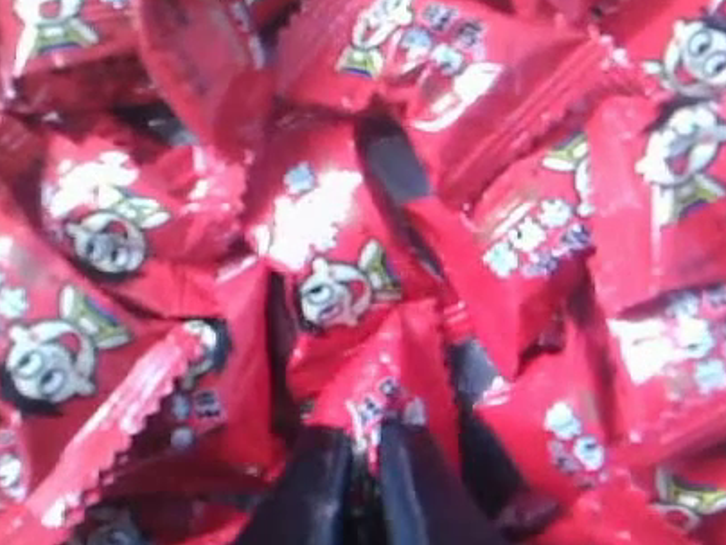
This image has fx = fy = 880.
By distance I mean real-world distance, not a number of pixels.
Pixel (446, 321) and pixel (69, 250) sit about 5 cm from each other.
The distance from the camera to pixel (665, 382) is 11 cm.
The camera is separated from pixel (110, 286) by 12 cm.
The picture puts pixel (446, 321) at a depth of 13 cm.
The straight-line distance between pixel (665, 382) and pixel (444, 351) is 3 cm.
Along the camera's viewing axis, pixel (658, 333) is 11 cm out.
